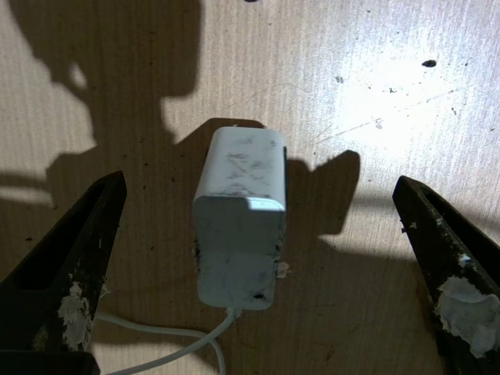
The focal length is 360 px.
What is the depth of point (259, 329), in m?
0.20
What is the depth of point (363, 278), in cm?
17.9
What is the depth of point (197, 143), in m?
0.16
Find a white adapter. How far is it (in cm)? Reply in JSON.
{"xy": [238, 208], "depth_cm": 10.6}
